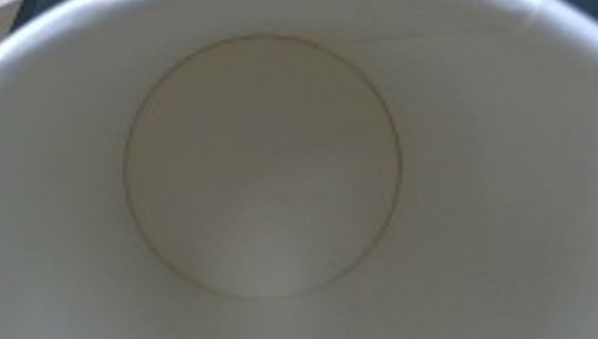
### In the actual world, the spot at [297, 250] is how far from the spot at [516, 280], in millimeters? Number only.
60

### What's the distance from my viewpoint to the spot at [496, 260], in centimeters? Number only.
9.8

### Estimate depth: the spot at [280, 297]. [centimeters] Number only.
15.0

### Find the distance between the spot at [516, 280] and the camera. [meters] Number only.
0.095

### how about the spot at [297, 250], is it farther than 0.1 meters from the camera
Yes

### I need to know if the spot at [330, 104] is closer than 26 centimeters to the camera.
Yes

